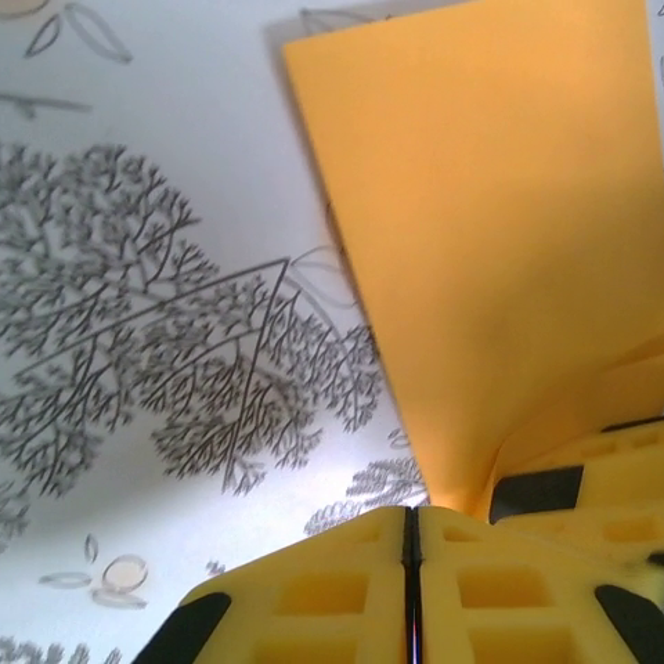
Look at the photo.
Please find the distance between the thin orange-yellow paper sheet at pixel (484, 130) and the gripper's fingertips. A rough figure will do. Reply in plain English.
The thin orange-yellow paper sheet is 8 centimeters away.
